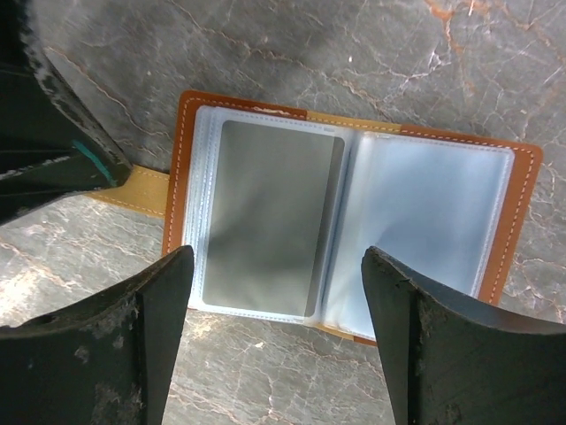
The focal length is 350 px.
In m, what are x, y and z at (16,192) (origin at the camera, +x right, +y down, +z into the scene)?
(-0.091, -0.007, 0.118)

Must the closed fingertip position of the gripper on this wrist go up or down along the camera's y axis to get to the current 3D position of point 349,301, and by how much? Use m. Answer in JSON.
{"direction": "down", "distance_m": 0.024}

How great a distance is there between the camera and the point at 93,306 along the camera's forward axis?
8.5 centimetres

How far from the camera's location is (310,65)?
0.158 meters

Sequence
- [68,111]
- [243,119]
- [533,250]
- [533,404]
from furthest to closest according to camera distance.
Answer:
[533,250] > [243,119] > [68,111] > [533,404]

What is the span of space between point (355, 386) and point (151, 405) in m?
0.124

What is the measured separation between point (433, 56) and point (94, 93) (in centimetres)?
15.7

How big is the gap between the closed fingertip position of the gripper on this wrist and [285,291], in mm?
26

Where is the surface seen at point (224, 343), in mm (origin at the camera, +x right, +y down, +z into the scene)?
(-30, 68, 182)

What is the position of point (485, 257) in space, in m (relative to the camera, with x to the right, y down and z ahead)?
(0.100, 0.021, 0.168)

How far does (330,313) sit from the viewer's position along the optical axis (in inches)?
6.63

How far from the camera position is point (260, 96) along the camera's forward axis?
16.0cm

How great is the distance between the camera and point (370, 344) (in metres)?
0.184

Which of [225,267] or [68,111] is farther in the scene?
[225,267]

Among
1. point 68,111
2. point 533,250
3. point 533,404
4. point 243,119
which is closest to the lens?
point 533,404

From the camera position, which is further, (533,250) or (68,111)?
(533,250)

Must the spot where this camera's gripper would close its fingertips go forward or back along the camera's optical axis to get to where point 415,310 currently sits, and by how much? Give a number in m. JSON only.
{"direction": "back", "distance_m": 0.057}

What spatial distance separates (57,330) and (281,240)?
105 millimetres

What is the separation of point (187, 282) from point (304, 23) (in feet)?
0.406

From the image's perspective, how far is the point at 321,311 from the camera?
169 mm

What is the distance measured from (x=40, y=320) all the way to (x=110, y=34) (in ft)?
0.430

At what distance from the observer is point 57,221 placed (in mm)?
168

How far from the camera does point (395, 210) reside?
0.157 m

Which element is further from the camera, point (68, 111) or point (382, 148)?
point (382, 148)

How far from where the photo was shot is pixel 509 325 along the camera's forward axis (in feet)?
0.219

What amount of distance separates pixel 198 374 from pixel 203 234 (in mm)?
81

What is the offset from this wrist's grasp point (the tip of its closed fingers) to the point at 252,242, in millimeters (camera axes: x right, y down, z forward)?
(-11, -4, 11)
